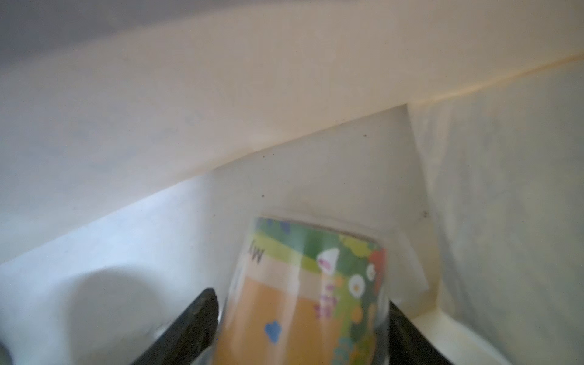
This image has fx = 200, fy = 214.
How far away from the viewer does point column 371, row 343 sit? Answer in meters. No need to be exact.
Estimated at 0.07m.

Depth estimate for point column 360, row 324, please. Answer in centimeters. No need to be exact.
I'd say 6cm.

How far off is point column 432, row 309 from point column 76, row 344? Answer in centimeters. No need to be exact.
The distance is about 20cm.

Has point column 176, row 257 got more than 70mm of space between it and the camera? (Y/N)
Y

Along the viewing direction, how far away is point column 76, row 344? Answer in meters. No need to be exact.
0.11m or so.

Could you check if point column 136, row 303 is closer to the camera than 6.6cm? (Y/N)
N

